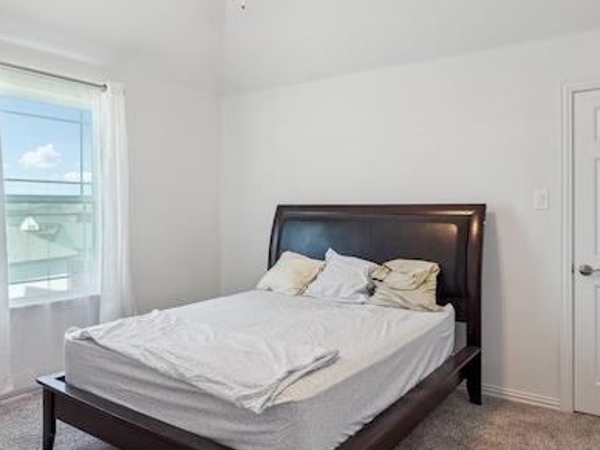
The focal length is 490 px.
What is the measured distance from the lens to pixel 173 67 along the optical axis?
4.29 metres

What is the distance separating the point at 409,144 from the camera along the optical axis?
157 inches

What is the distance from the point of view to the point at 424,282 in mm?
3490

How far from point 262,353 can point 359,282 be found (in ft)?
4.69

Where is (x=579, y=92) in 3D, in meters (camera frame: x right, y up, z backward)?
(1.79, 0.87, -3.37)

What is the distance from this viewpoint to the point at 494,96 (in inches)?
144

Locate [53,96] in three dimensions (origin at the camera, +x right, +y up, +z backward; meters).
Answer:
(-1.85, 0.96, -3.50)

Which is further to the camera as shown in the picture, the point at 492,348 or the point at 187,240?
the point at 187,240

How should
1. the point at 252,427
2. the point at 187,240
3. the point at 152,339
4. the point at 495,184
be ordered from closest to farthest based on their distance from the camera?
the point at 252,427, the point at 152,339, the point at 495,184, the point at 187,240

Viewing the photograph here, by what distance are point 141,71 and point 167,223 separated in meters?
1.38

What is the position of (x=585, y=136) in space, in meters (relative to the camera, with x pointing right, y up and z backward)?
(1.82, 0.57, -3.36)

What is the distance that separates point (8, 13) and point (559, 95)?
366 centimetres

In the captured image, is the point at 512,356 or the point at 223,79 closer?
the point at 512,356

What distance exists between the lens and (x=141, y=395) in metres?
2.26

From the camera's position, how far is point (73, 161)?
368 centimetres

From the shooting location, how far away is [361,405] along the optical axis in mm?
2202

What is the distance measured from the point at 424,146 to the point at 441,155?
0.15m

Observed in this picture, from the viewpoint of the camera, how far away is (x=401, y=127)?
4.01m

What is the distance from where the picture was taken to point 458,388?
3.78 meters

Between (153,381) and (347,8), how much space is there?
2.92 metres

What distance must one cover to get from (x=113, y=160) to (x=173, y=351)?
209cm

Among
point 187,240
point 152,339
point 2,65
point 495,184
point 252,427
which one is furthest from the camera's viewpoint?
point 187,240

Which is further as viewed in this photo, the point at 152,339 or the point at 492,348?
the point at 492,348
